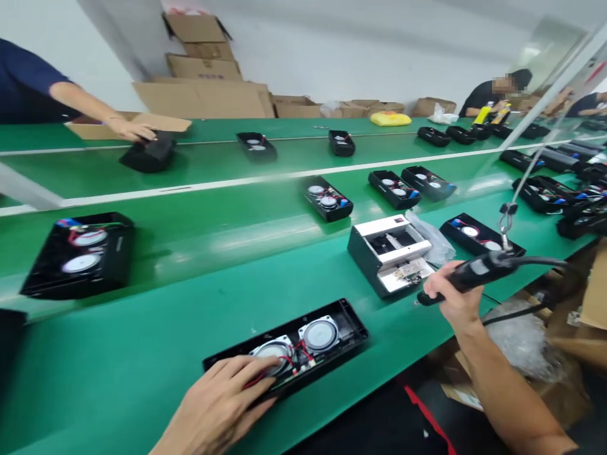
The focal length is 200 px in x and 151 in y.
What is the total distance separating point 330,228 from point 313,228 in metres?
0.051

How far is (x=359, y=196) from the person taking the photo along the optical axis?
1942 millimetres

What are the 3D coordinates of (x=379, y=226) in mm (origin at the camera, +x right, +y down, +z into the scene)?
(152, -2, 389)

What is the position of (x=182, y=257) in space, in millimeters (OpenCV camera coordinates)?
(-292, 102, 638)

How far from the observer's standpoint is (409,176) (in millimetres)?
701

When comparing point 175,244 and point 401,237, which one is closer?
point 401,237

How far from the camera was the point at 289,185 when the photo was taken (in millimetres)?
680

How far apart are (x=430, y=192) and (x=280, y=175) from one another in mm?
545

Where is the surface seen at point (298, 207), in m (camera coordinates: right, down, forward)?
(-0.012, -0.084, 0.657)

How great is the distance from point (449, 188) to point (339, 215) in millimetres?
440

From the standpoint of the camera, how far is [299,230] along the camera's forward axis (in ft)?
2.079

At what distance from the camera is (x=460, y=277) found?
8.72 inches

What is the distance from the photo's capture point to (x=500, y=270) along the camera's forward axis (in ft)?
0.555

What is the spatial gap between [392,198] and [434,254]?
0.339 metres

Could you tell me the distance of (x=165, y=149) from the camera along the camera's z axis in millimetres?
916

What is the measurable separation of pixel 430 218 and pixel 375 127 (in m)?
1.057

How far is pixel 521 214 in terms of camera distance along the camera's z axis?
53.8 cm

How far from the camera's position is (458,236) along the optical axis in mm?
477

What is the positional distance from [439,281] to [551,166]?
1.439m
